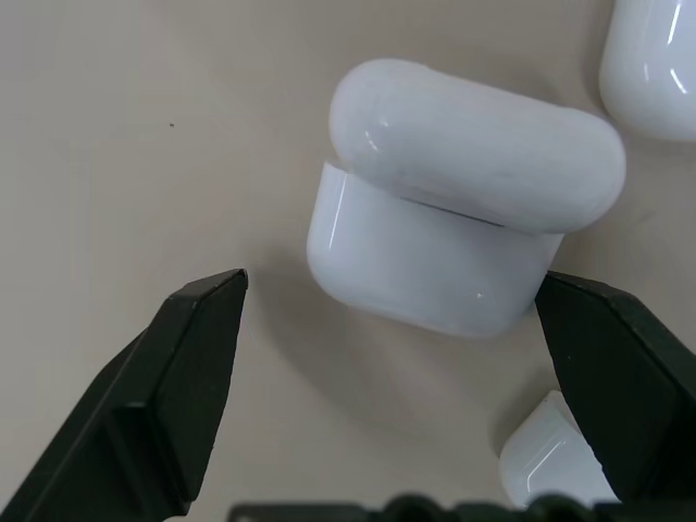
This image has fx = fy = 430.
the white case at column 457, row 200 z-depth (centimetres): 7.2
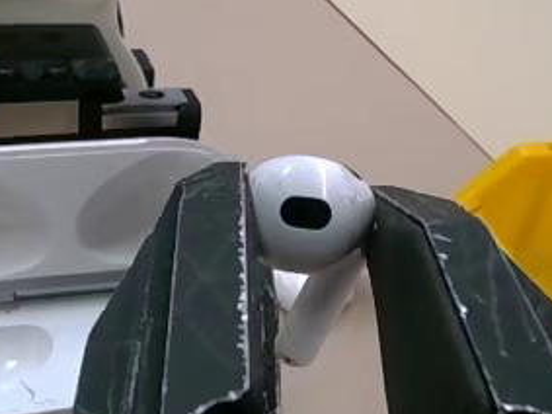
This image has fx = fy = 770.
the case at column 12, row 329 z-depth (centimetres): 10.9
